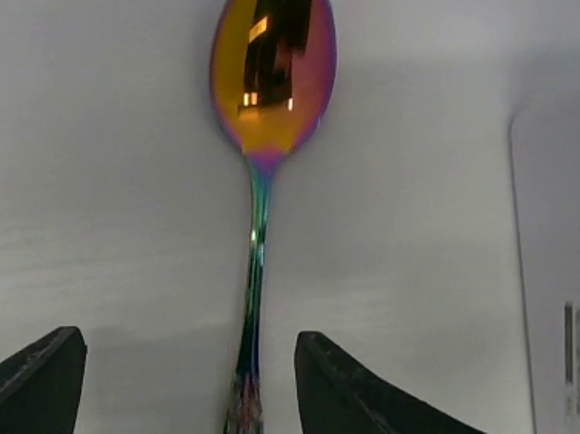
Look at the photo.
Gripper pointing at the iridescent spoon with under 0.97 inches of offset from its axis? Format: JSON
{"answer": false}
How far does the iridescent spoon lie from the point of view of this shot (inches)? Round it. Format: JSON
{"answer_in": 6}
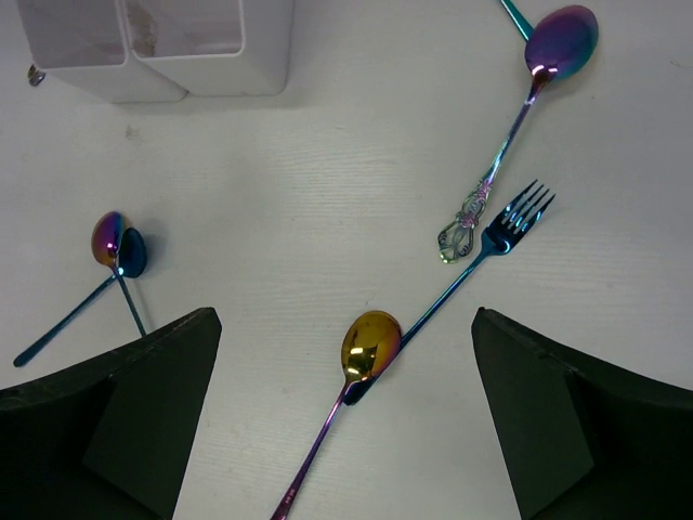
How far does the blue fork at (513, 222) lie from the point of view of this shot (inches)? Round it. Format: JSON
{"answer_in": 12}
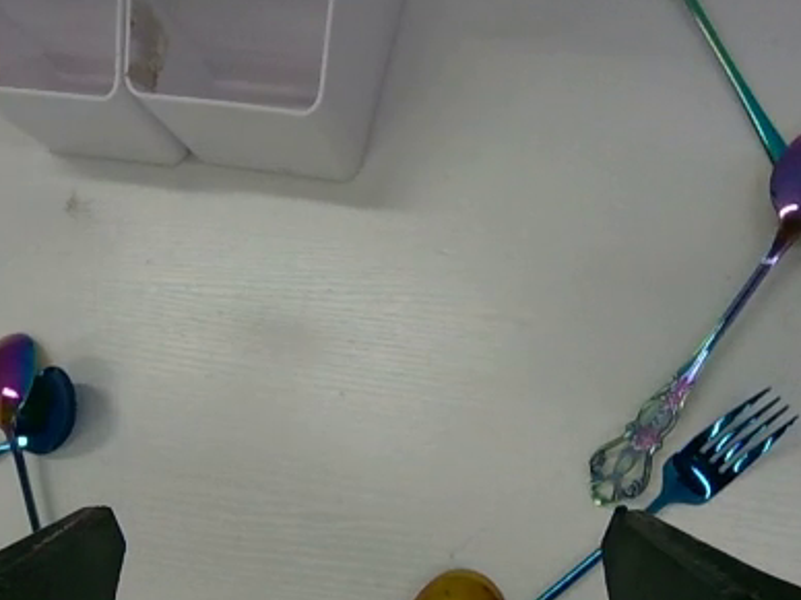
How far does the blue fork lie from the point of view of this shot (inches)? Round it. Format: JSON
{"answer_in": 13}
